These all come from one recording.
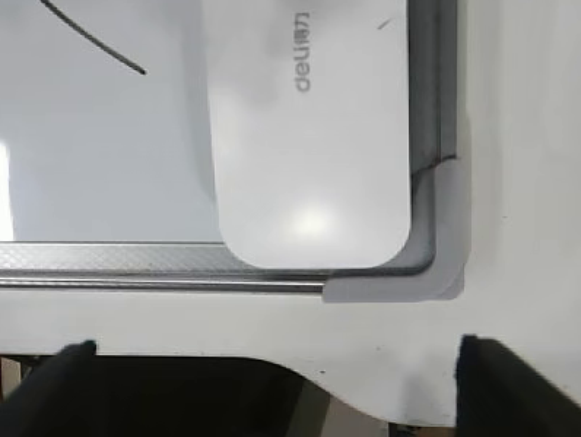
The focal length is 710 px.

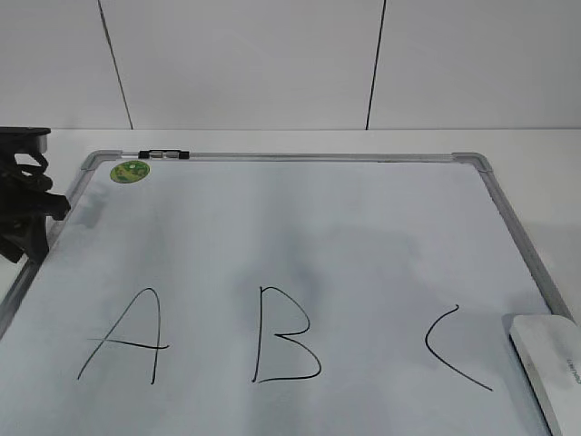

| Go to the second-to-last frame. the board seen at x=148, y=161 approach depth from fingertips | 0.14 m |
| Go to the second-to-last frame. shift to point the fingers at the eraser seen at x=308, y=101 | 0.01 m to the right; 0.02 m up |
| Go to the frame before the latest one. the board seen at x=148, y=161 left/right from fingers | 0.04 m to the left |
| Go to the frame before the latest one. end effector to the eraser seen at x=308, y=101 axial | 0.11 m |
